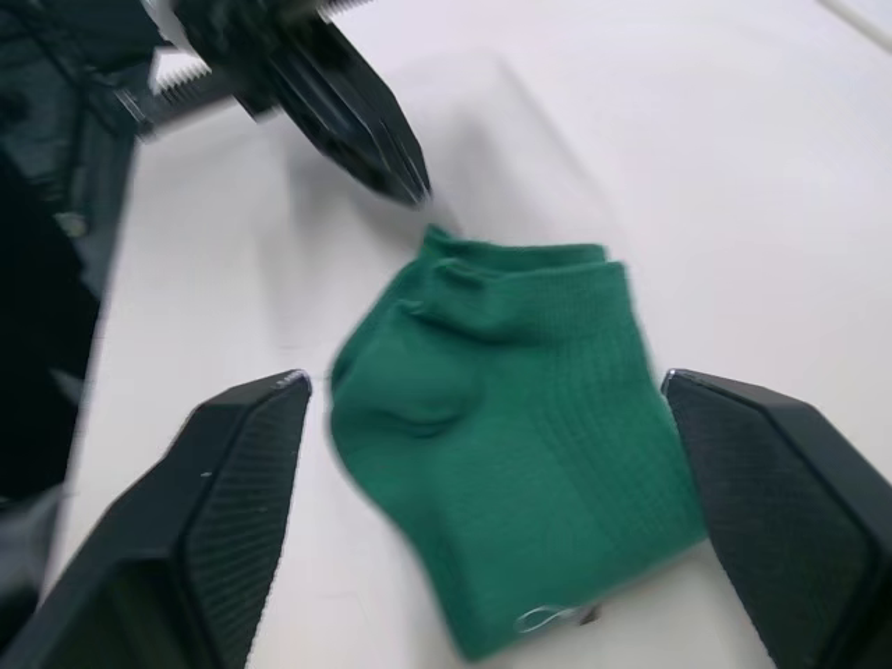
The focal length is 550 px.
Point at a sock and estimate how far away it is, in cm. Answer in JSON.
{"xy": [503, 421], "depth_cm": 16.1}
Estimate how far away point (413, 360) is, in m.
0.170
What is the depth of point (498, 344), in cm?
17.4
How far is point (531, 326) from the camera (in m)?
0.171
